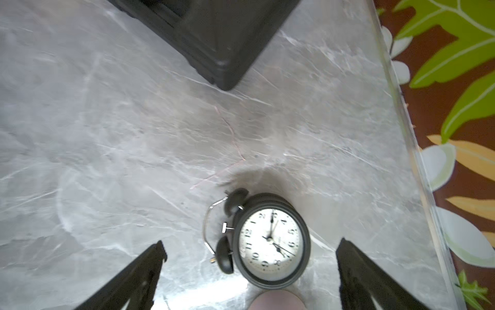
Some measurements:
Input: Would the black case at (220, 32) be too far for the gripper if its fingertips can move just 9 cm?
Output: yes
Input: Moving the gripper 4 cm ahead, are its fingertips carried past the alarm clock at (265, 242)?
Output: no
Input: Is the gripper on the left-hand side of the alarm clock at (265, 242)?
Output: yes
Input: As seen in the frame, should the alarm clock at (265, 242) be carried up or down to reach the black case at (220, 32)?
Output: up
